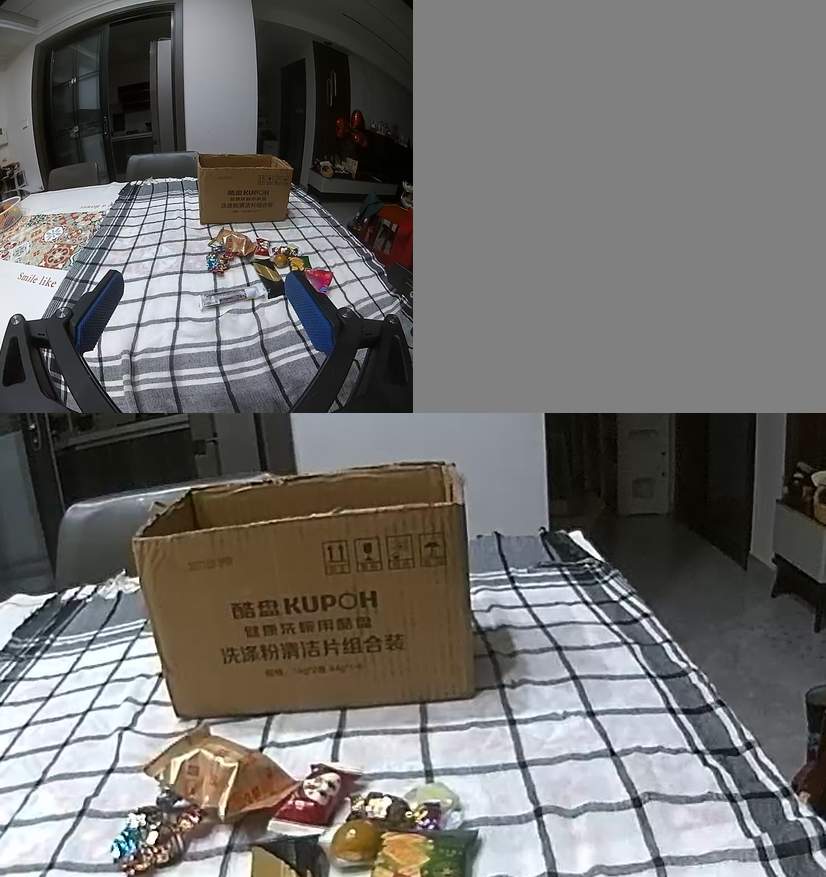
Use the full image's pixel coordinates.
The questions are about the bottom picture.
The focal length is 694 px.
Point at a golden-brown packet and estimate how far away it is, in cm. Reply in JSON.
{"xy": [218, 777], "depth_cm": 39.4}
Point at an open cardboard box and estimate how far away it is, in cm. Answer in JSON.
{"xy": [313, 607], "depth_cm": 47.6}
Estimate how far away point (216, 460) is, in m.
1.783
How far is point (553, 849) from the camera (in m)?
0.362
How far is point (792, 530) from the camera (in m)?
2.292
